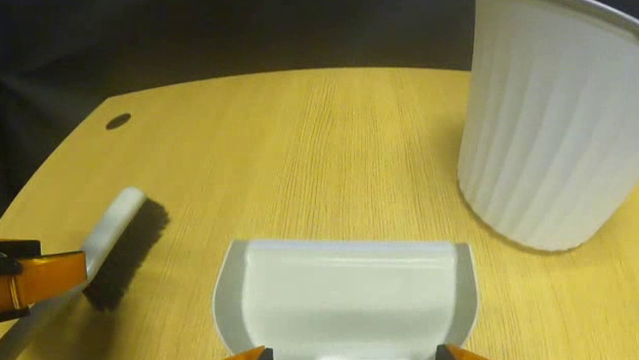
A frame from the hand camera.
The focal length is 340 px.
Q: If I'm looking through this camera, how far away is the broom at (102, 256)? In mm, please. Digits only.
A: 240
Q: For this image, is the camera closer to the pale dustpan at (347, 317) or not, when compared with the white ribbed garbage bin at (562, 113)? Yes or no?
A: no
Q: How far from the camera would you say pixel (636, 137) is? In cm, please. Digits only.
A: 14.0
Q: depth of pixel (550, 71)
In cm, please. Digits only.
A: 15.8
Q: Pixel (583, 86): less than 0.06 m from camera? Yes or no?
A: no
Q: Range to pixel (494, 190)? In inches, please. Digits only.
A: 10.0
